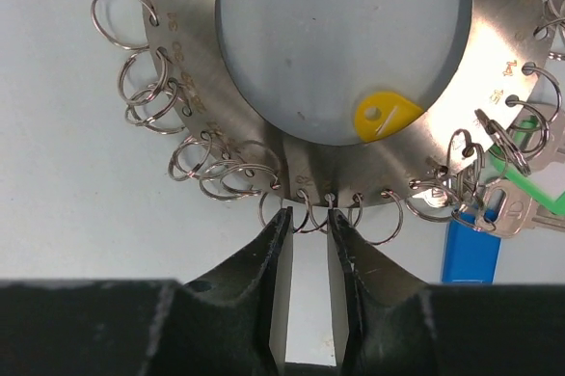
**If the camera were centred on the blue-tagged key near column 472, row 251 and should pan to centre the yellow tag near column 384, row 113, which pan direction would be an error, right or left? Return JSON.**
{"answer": "right"}

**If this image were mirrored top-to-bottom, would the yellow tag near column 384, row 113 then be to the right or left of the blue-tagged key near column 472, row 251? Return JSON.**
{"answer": "left"}

